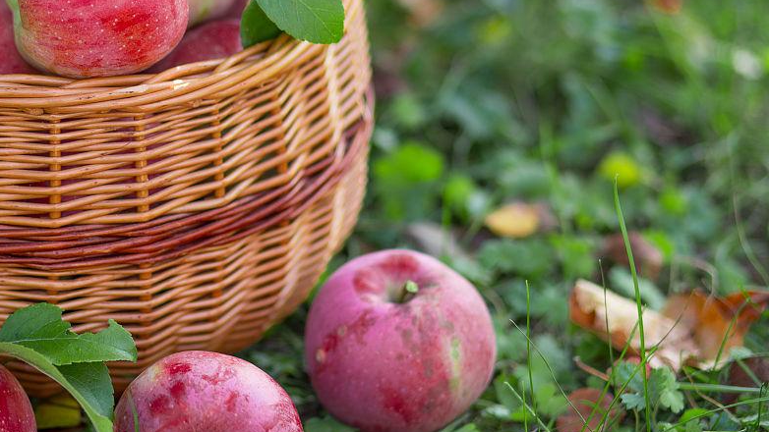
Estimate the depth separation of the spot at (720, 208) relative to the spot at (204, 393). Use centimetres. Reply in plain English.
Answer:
My estimate is 25 cm.
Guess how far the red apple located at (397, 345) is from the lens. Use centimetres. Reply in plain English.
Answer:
62 cm.
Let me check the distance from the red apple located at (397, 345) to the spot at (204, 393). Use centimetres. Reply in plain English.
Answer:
9 cm or so.
